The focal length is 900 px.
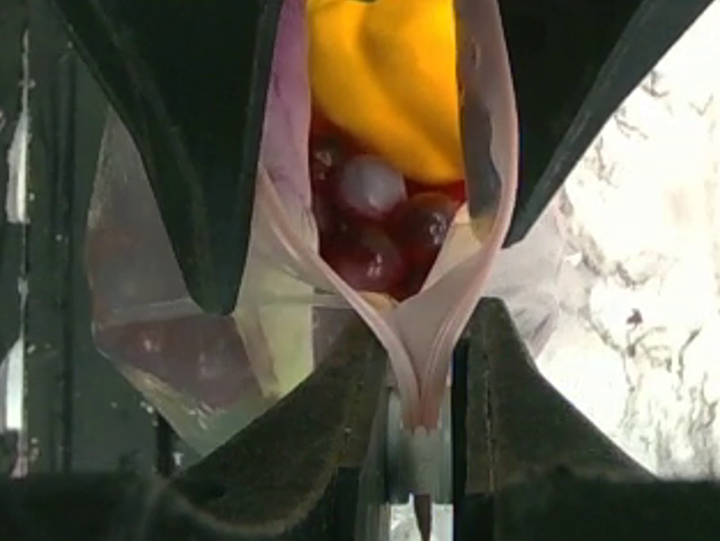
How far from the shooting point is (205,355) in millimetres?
182

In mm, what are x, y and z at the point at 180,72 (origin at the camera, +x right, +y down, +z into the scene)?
(-19, -22, 100)

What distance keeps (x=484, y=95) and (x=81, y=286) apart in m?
0.337

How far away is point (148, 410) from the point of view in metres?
0.453

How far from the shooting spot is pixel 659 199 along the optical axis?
470mm

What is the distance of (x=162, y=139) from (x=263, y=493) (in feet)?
0.196

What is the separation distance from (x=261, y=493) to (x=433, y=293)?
64 mm

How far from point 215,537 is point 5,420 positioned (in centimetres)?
43.7

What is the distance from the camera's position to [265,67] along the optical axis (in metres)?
0.106

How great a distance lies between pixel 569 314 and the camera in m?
0.468

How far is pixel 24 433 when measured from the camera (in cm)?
44.9

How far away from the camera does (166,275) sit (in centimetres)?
17.9

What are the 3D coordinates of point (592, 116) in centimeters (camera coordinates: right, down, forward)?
(3.7, -2.4, 13.9)

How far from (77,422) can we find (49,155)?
0.416 feet

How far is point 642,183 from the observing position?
0.469m

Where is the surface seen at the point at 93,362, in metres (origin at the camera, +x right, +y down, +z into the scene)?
(-0.124, 0.042, 0.451)

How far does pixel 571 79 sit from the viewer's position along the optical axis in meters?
0.134
